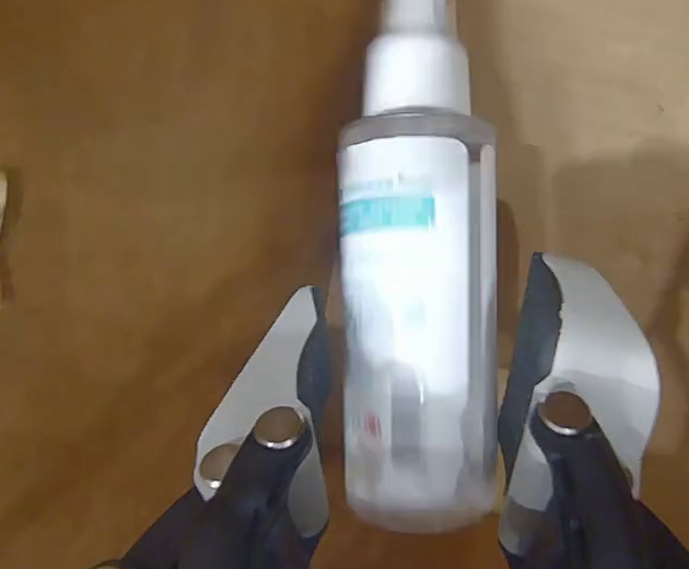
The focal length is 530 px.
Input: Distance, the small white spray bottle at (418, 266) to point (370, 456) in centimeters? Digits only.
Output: 4.3
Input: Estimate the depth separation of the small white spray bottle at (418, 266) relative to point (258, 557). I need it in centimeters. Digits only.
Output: 3.0
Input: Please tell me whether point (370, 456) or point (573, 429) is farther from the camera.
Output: point (370, 456)
